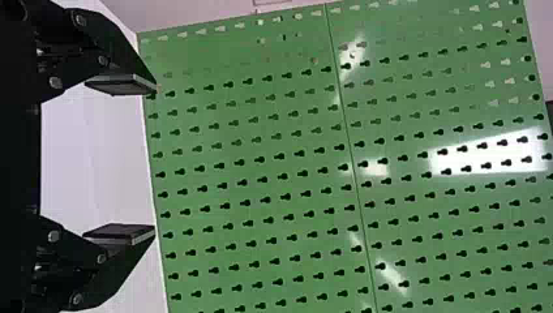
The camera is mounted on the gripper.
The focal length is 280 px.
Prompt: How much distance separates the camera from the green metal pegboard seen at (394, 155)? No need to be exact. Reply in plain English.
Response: I'd estimate 69 centimeters.

